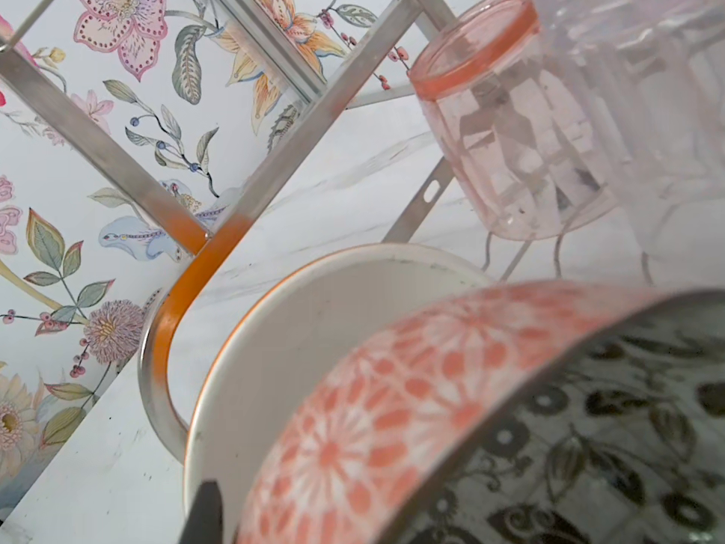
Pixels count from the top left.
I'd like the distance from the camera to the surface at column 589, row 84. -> From the viewpoint of this photo, the surface at column 589, row 84 is 16.7 centimeters away.
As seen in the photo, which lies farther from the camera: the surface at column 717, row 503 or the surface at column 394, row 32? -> Between the surface at column 394, row 32 and the surface at column 717, row 503, the one that lies farther from the camera is the surface at column 394, row 32.
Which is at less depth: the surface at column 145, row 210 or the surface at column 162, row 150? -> Looking at the surface at column 145, row 210 and the surface at column 162, row 150, the camera sits closer to the surface at column 145, row 210.
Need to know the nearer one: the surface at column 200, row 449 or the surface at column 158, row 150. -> Of the surface at column 200, row 449 and the surface at column 158, row 150, the camera is closer to the surface at column 200, row 449.
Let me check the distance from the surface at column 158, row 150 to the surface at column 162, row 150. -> The segment joining the surface at column 158, row 150 and the surface at column 162, row 150 has a length of 0.7 centimeters.
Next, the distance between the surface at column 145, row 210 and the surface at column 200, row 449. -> The vector from the surface at column 145, row 210 to the surface at column 200, row 449 has a length of 10.4 centimeters.
